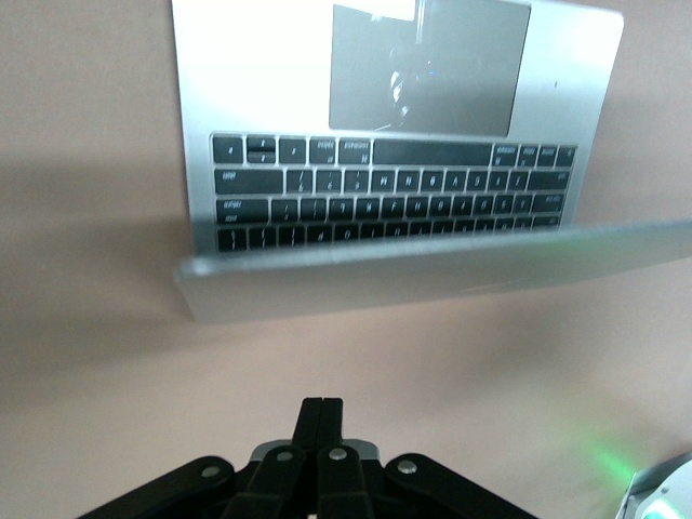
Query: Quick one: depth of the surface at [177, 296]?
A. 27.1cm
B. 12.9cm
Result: A
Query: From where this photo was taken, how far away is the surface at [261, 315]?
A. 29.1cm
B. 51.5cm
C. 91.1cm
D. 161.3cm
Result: A
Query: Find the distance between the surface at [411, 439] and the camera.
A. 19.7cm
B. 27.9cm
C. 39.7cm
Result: C
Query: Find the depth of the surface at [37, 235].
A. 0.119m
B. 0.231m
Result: B
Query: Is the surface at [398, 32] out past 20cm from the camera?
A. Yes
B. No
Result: A
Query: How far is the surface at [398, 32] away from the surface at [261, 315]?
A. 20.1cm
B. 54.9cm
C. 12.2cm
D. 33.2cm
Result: A
